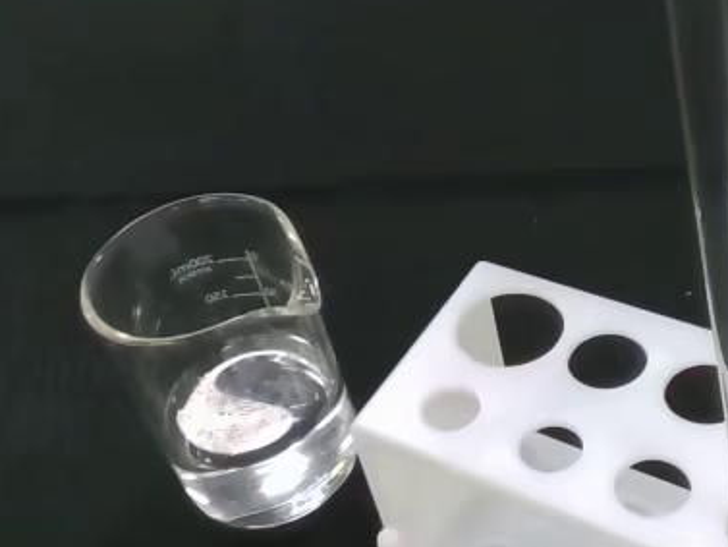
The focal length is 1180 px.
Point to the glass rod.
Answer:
[717, 203]

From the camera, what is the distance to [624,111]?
21.18 inches

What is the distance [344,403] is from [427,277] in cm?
9.2

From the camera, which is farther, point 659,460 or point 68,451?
point 68,451

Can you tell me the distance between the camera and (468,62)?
1.943 ft

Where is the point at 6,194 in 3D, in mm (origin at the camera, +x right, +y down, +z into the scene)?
(-171, -38, 588)

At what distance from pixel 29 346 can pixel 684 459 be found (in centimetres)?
30.7

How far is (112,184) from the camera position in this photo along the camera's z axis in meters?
0.576

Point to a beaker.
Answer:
[226, 358]

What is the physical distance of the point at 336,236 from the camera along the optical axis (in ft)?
1.692

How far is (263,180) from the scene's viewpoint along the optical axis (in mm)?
555

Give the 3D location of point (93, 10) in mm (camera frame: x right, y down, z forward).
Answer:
(-157, -154, 707)

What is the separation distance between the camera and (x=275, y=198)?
54.4 cm

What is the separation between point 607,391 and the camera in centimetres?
30.8

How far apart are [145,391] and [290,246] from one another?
63 mm

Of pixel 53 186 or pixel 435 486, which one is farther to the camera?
pixel 53 186

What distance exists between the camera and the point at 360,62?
2.007 feet

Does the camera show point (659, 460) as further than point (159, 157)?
No

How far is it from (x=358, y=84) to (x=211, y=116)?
0.076 meters
